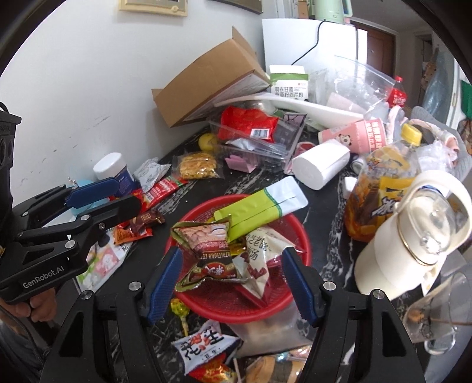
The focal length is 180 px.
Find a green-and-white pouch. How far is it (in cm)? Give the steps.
Pixel: (260, 206)
Edges: (252, 193), (266, 224)
Size in pixels = √((266 − 252)² + (224 − 193)²) = 34 px
Physical size ≈ 4.8 cm
Distance = focal length × physical size ÷ size in pixels = 180 × 4.8 ÷ 34 = 25.4 cm
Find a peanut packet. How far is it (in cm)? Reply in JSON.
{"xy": [203, 345], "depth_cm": 15.1}
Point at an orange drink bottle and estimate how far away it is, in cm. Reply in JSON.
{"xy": [380, 188], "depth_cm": 16.9}
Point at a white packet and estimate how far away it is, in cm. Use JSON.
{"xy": [265, 244], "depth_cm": 19.7}
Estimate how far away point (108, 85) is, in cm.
27.1
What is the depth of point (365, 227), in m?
0.214
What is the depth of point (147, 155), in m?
0.456
